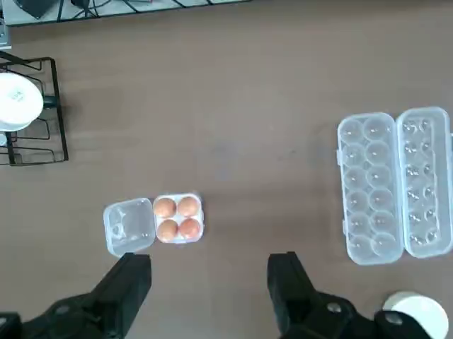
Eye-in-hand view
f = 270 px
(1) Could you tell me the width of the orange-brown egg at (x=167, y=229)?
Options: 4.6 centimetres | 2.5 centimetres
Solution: 4.6 centimetres
